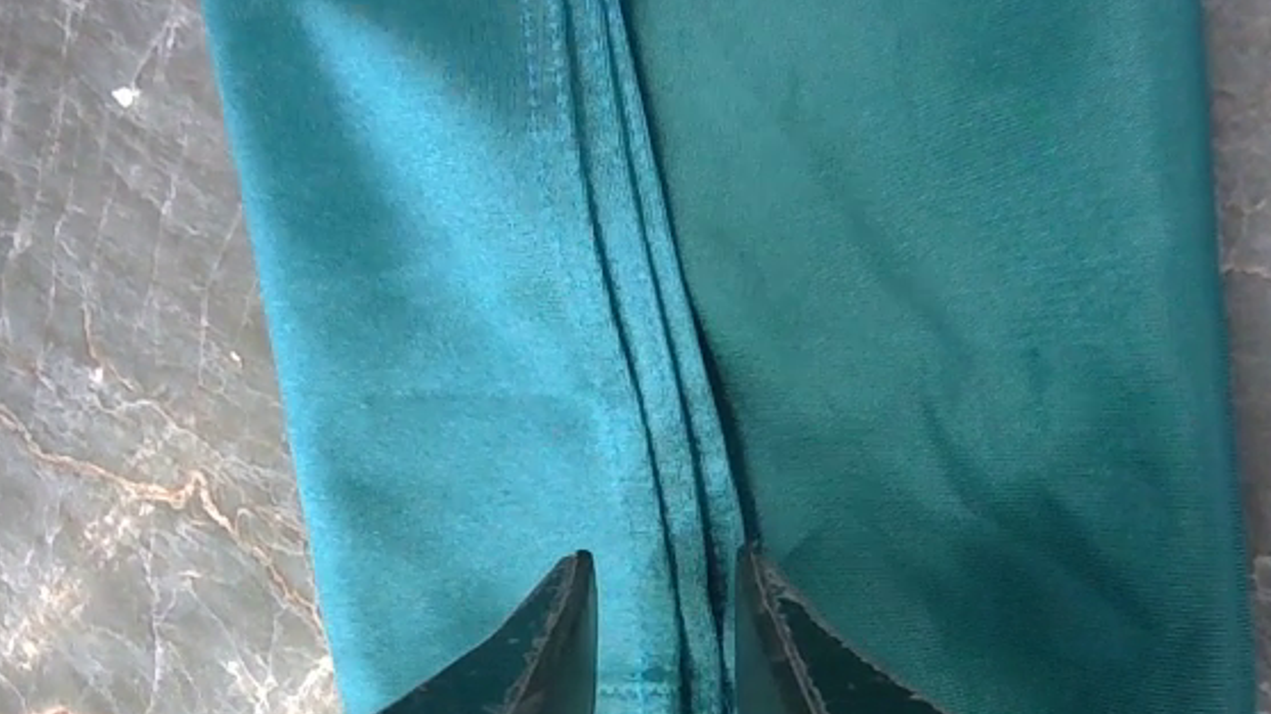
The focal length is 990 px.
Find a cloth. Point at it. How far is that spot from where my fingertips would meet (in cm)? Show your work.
Where the fingertips would meet: pixel (664, 575), depth ≈ 15.0 cm
Cloth: pixel (925, 352), depth ≈ 14.8 cm
Forward = object depth - fingertip depth = 14.8 - 15.0 = -0.2 cm
Right of the fingertips ≈ 3.9 cm
Down from the fingertips ≈ -3.4 cm
Total distance = √(forward² + right² + down²) = √((-0.2)² + 3.9² + (-3.4)²) = 5.2 cm
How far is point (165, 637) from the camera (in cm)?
21.6
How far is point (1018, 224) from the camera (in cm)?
14.1
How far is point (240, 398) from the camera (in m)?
0.199
